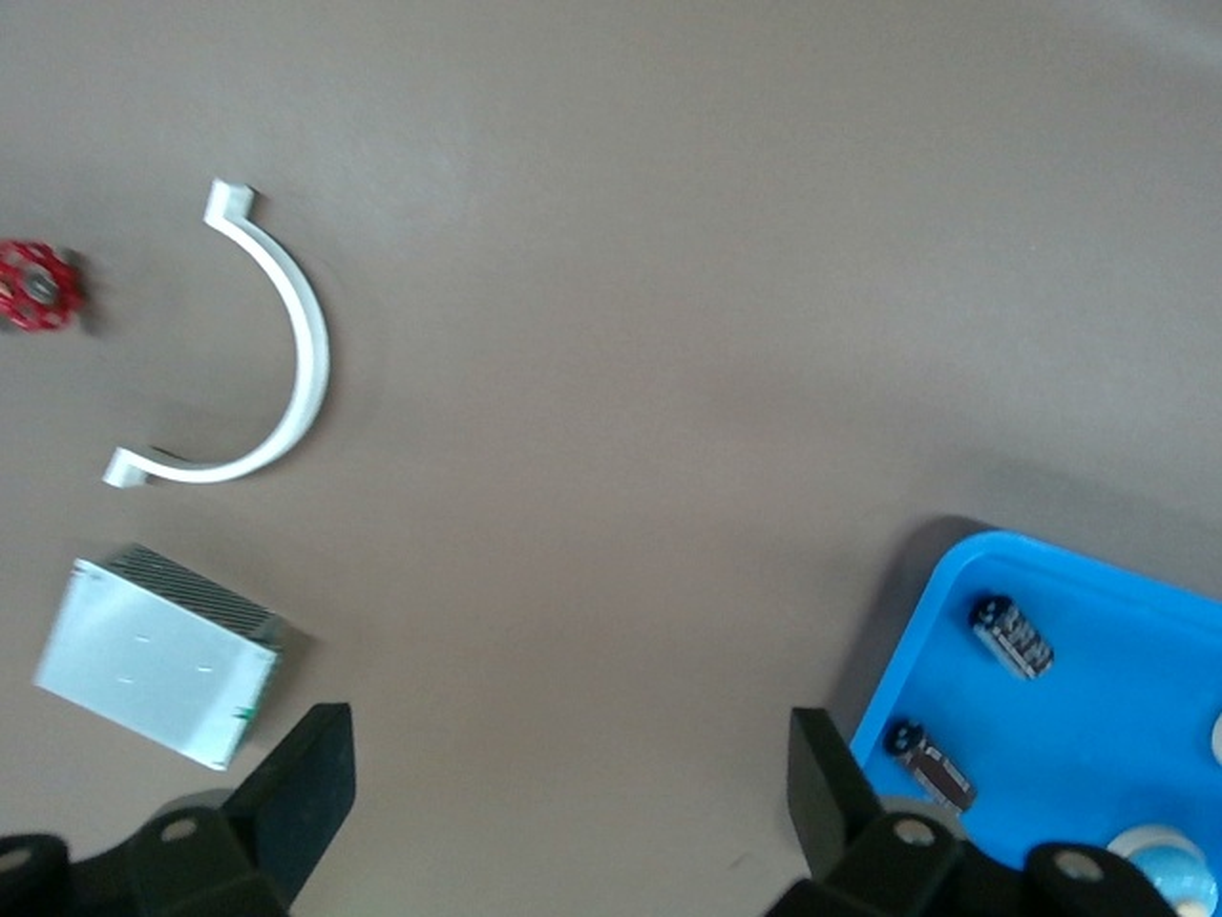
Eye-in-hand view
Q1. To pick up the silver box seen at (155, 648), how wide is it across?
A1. About 13.2 centimetres

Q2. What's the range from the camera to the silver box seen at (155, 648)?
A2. About 45.8 centimetres

